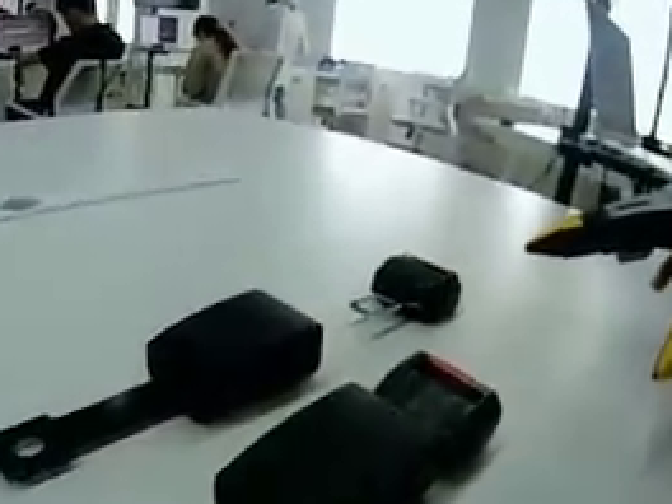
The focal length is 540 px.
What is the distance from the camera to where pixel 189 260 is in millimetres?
371

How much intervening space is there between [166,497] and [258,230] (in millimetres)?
295

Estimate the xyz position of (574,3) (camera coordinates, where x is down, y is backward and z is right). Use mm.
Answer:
(-1811, -3362, 1793)

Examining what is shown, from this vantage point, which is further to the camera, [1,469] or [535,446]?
[535,446]

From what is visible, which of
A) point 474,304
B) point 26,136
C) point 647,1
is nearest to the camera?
point 474,304

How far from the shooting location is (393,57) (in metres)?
4.360

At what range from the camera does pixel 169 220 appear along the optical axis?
0.447 metres

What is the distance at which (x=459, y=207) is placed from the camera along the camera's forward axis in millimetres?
630

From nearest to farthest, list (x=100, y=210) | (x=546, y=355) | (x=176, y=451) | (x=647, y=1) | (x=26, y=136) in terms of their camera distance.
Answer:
(x=176, y=451) < (x=546, y=355) < (x=100, y=210) < (x=26, y=136) < (x=647, y=1)

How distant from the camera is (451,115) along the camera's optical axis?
3765mm

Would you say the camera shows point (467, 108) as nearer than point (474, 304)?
No

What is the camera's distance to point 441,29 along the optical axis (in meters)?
4.039

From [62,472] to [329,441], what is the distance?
104mm

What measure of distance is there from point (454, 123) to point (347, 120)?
818 millimetres

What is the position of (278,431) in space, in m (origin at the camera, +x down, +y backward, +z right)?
(0.064, -0.183, -0.019)

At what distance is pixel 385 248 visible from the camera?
45.7 cm

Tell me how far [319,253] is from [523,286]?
6.74 inches

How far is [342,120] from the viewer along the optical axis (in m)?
4.028

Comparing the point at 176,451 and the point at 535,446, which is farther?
the point at 535,446

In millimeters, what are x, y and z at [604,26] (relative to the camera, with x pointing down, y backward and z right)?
(-398, -805, 485)

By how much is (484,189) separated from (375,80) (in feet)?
11.382

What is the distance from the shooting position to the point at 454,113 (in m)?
3.766

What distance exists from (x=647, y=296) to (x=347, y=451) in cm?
42.8
